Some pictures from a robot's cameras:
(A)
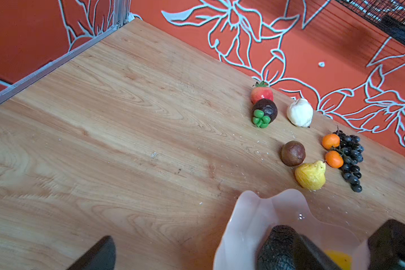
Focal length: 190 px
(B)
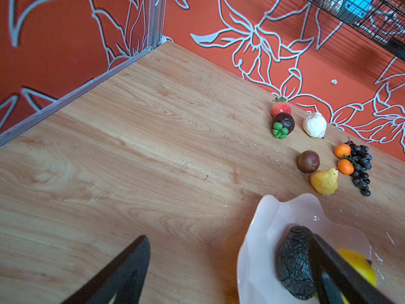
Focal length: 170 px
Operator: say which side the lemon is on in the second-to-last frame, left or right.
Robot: right
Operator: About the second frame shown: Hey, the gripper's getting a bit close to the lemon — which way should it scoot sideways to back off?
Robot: left
